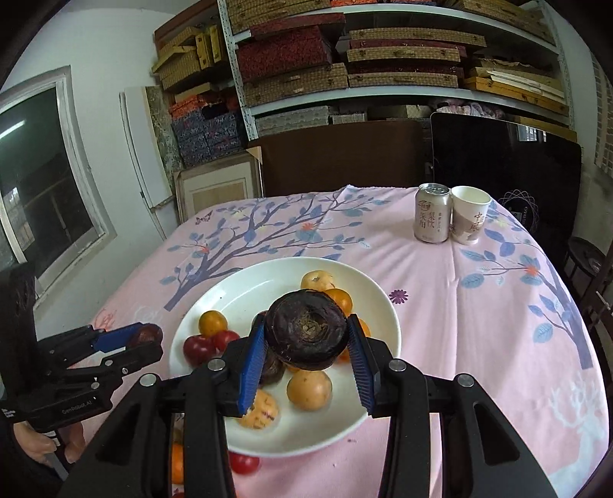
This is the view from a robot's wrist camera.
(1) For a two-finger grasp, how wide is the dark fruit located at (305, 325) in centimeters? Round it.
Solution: Close to 4 centimeters.
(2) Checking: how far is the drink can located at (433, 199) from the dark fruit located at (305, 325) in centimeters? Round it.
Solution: 32 centimeters
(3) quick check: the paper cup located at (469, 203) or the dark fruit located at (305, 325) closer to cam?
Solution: Closer: the dark fruit
